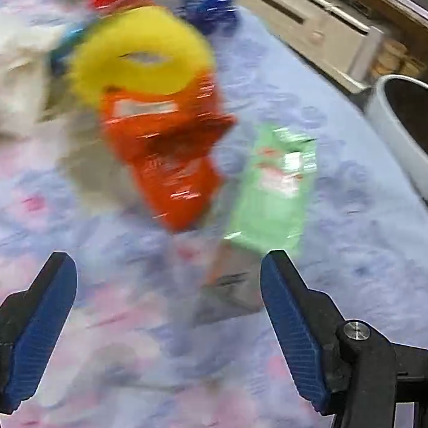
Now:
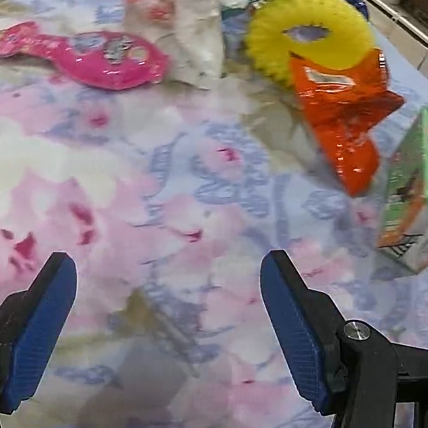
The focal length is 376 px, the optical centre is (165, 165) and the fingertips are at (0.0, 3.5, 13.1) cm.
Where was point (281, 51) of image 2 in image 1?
[98, 86]
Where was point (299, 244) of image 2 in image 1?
[100, 290]
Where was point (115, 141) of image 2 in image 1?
out of view
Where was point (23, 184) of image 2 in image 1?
out of view
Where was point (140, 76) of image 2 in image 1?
out of view
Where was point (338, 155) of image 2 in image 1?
[152, 190]
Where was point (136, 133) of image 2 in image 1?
out of view
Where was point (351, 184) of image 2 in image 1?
[171, 220]
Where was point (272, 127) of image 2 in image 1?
[93, 166]
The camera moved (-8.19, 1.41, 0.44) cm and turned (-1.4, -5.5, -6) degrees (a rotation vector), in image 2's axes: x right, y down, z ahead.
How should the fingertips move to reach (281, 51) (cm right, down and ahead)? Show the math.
Same point in image 1: (98, 86)
Lens distortion: significant, but it mostly cancels in the depth
Without the rotation = (98, 86) rotated by (1.4, 5.5, 6) degrees = (143, 73)
Shift in x = 143 - 281 = -138 px
Pixels from centre = 143 - 165 = -22 px
Depth = (focal length * move right - pixels from centre * move ahead) / shift = (376 * (-8.19) - (-22) * 0.44) / (-138) = (-3079.44 - (-9.68)) / (-138) = -3069.76 / (-138) = 22.2 cm
Right of the camera ~ 7.4 cm
Down from the camera ~ -7.2 cm
Offset = (right, down, depth) - fingertips = (7.4, -7.2, 22.2) - (0.0, 3.5, 13.1) = (7.4, -10.7, 9.1) cm
Between the fingers? no
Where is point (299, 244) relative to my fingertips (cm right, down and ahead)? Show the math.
Same point in image 1: (100, 290)
Lens distortion: too large to triangulate
Depth ~ 16.2 cm
Right of the camera ~ 6.2 cm
Down from the camera ~ 3.6 cm
Offset = (right, down, depth) - fingertips = (6.2, 3.6, 16.2) - (0.0, 3.5, 13.1) = (6.2, 0.1, 3.1) cm
Between the fingers? no
